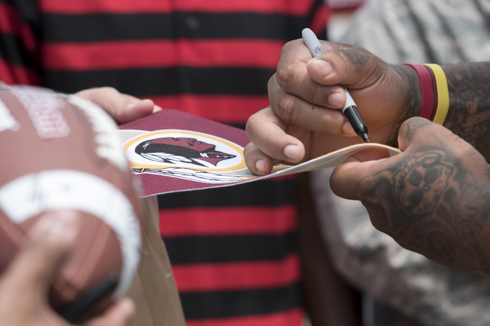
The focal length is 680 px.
Q: Let me know the depth of the yellow wristband at (440, 93). Measure in cm. Number only.
A: 68
Q: Ranking the red wristband at (425, 90) and pixel (417, 245) by distance from the camera, which comes out farther?
A: red wristband at (425, 90)
Q: Estimate the distance between the camera and the black marker at (349, 100). Measure in cm. Number only.
A: 61
Q: I'd like to know the distance between the black marker at (349, 100) and the red wristband at (425, 90). Measure in cm. Number only.
A: 11
Q: Relative to the camera, is pixel (473, 79) farther off than pixel (455, 186)? (Y/N)
A: Y
Q: Roughly how far is pixel (473, 79) from the yellow wristband at (440, 93) in the actual scene in cm? Number only.
A: 5
Q: Depth estimate for pixel (168, 150), please. Measure in cm. Number only.
A: 64
Q: I'd like to know the distance between pixel (455, 186) and pixel (168, 150). Measure in cm. Number only.
A: 26
